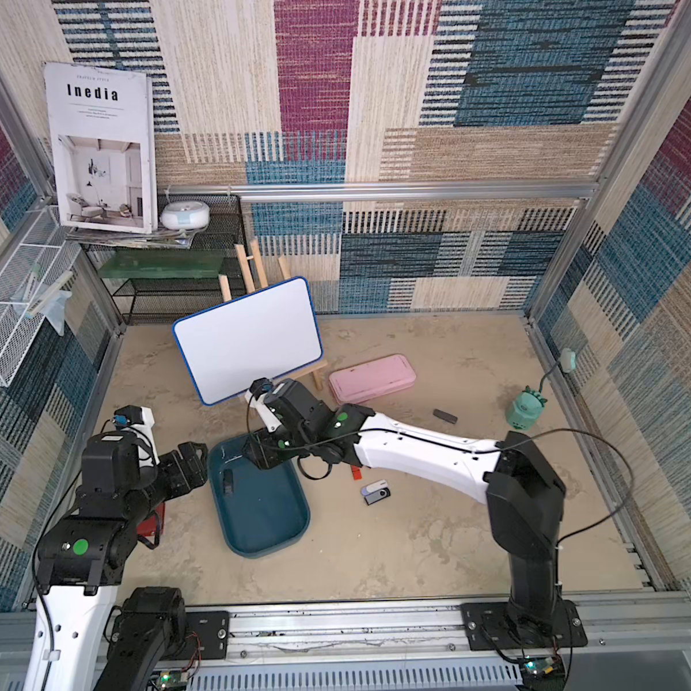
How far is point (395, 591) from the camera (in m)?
0.80
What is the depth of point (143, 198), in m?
0.83
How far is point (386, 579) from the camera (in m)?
0.81
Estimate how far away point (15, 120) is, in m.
0.82
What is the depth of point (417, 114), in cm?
85.4
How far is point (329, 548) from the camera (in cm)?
84.1
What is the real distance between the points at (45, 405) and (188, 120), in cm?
66.1
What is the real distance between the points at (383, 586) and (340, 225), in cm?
78.7
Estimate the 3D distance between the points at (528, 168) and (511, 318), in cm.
43.0
